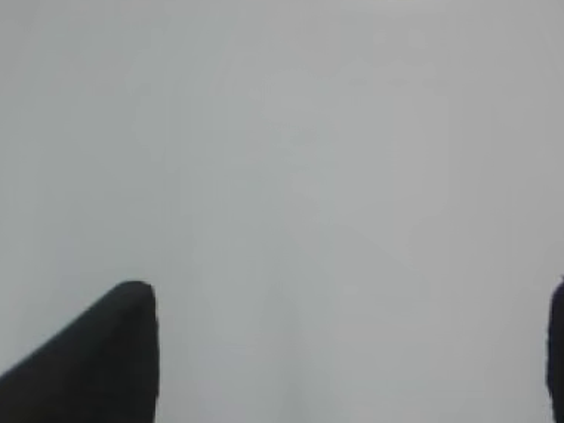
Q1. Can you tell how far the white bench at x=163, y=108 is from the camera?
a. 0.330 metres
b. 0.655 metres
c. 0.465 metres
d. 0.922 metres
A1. c

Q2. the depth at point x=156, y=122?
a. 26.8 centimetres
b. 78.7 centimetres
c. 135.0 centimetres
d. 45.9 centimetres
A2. d

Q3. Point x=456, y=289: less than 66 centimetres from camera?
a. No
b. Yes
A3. b

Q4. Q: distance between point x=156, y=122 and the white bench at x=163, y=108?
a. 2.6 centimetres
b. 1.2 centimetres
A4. b

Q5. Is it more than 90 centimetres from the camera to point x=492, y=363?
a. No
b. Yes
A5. a

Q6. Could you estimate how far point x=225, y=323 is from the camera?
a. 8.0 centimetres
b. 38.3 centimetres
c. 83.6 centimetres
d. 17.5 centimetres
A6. b

